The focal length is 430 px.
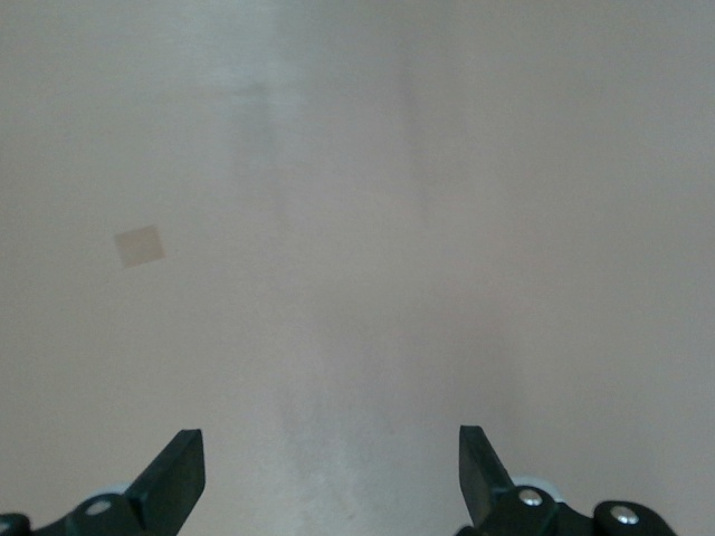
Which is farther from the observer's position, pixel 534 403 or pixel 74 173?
pixel 534 403

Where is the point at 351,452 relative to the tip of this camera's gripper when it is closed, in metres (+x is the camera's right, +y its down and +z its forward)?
(0.003, 0.070, 0.152)

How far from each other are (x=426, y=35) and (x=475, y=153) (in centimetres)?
8.6

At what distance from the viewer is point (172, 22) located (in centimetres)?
28.1

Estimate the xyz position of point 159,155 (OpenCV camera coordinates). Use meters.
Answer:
(-0.135, -0.079, 0.288)

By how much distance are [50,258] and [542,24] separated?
0.372m

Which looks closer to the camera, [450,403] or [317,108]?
[317,108]

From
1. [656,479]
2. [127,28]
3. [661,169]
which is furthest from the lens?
[656,479]

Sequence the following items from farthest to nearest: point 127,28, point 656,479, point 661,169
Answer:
point 656,479
point 661,169
point 127,28

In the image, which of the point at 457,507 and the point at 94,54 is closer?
the point at 94,54

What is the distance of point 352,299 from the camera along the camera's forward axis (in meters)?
0.306

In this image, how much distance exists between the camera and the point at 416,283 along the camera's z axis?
0.308m

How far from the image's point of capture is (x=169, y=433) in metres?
0.306

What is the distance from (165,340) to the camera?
30.0cm

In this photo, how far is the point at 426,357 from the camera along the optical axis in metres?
0.313

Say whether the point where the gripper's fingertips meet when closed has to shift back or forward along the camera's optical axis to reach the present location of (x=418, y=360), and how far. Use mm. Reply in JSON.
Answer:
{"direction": "forward", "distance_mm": 149}

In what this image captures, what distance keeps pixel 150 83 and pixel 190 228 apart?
98 millimetres

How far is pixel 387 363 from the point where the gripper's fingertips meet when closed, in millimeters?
151

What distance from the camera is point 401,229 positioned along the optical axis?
304 mm

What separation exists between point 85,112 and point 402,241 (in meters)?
0.228

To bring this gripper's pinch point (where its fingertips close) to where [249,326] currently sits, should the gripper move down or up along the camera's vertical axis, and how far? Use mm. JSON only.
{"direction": "up", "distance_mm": 25}

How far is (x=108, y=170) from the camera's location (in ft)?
0.942

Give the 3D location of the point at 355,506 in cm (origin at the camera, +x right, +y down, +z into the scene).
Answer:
(-0.4, 17.4, 32.1)

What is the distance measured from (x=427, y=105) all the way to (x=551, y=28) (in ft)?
0.335

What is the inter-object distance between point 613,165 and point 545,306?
112 millimetres

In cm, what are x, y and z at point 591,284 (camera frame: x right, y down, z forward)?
(17.0, 0.8, 31.7)

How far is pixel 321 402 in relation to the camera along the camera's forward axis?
0.311 metres
